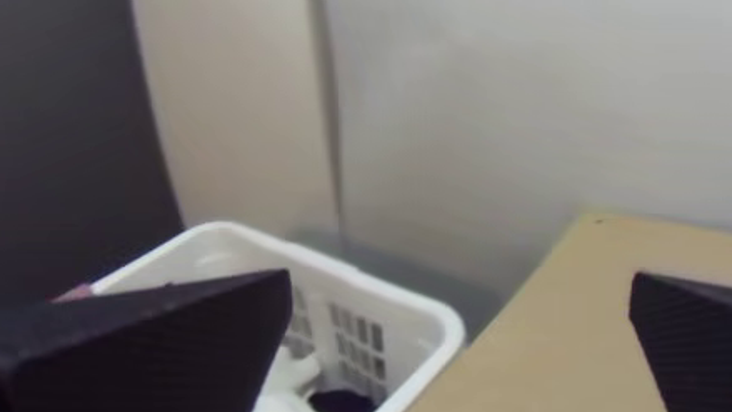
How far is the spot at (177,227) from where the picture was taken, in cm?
Around 133.0 cm.
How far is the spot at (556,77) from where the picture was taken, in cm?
Around 58.1 cm.
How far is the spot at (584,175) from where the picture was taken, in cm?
Around 61.1 cm.
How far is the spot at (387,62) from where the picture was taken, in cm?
Around 71.9 cm.
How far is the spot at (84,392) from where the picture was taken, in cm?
Around 5.8 cm.
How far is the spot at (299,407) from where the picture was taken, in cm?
Around 48.3 cm.
